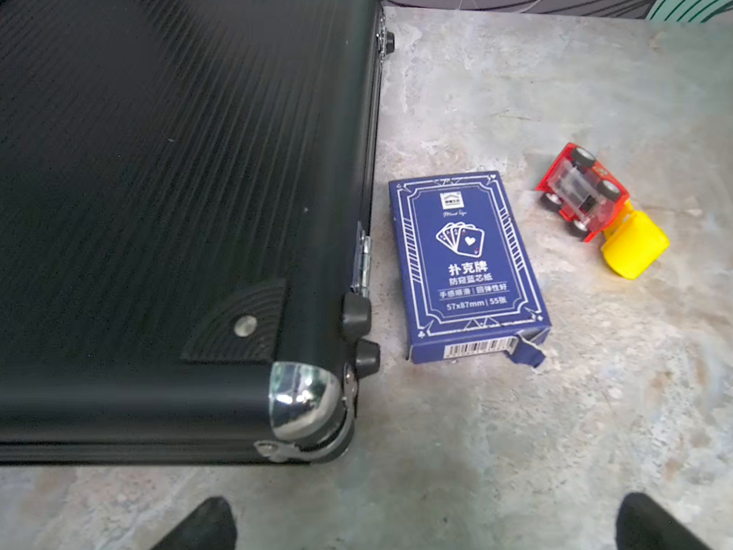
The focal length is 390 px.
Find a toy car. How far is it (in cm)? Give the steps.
Pixel: (580, 187)
Endpoints: (553, 164), (650, 264)
Size in pixels = sqrt((650 - 553)^2 + (264 - 164)^2) = 139 px
Real size: about 6.8 cm
Distance = focal length * real size / size in pixels = 390 * 6.8 / 139 = 19.1 cm
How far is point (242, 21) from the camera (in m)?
0.200
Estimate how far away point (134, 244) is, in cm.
12.5
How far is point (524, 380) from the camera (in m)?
0.170
